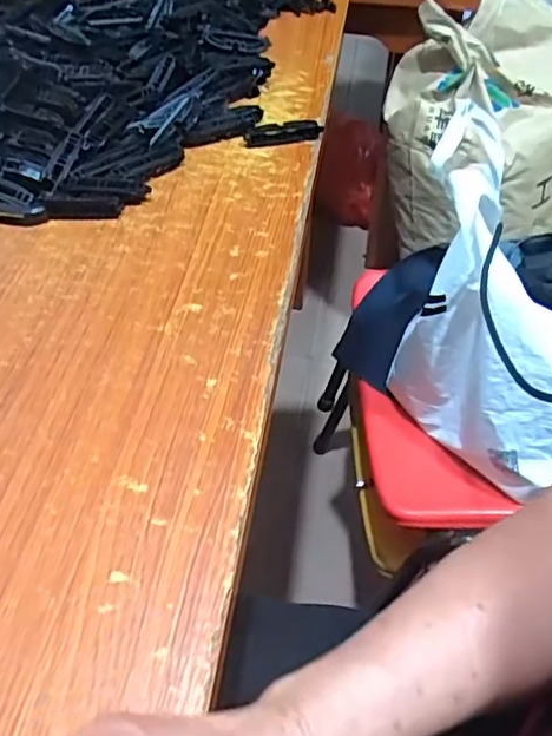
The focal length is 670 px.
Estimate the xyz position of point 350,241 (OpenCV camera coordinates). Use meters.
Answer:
(0.164, -0.279, 1.444)

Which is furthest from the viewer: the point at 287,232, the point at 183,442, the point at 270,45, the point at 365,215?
the point at 365,215

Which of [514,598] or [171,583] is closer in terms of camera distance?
[514,598]

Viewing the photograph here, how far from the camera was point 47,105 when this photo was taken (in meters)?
0.656

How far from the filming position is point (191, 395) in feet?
1.543

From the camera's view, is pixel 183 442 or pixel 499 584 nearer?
pixel 499 584

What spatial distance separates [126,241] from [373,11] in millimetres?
638

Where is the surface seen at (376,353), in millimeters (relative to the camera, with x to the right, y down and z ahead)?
(113, -18, 750)

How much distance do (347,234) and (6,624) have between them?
47.08 inches

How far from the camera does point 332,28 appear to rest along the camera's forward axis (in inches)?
34.33

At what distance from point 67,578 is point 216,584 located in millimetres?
83

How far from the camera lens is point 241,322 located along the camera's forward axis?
0.513 meters

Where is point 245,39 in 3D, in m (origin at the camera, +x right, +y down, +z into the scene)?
(-0.036, -0.393, 0.773)

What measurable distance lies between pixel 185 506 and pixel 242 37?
59.6 centimetres

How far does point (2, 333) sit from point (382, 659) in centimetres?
35.9

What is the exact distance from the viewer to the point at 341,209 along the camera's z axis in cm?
145.2

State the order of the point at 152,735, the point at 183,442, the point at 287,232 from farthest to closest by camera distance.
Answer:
the point at 287,232, the point at 183,442, the point at 152,735

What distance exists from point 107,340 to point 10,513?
14.3 cm

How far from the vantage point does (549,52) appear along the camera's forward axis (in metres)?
0.976

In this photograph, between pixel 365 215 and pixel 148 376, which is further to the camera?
pixel 365 215

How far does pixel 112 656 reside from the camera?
0.364 metres

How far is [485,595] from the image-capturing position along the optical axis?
1.065ft

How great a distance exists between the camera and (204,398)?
470 millimetres
